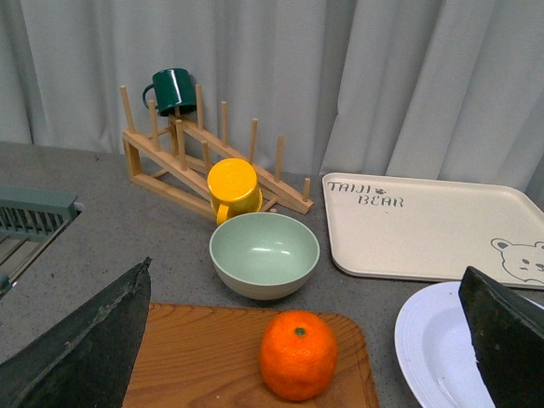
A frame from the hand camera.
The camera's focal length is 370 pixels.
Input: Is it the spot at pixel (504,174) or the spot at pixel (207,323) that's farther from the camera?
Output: The spot at pixel (504,174), it's more distant.
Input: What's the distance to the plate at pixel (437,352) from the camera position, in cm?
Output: Roughly 40 centimeters from the viewpoint.
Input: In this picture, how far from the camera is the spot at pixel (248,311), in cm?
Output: Maybe 43 centimeters.
